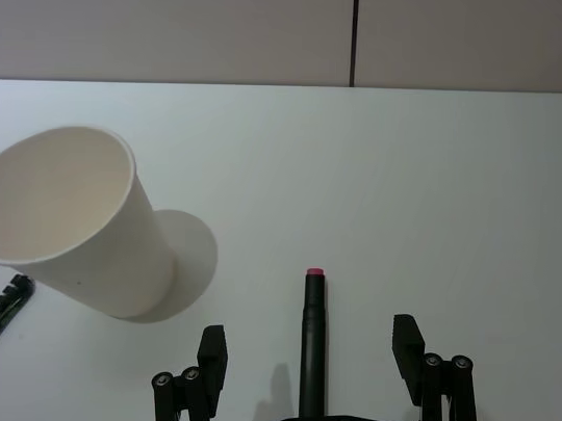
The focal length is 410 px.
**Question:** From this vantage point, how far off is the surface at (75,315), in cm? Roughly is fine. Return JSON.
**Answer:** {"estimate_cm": 31}

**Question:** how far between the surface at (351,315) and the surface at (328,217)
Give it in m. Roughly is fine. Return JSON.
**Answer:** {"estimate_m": 0.08}

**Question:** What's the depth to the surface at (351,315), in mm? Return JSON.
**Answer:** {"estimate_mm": 290}

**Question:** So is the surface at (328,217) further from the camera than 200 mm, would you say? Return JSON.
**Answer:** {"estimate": true}

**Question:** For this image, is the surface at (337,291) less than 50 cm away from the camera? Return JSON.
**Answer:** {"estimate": true}

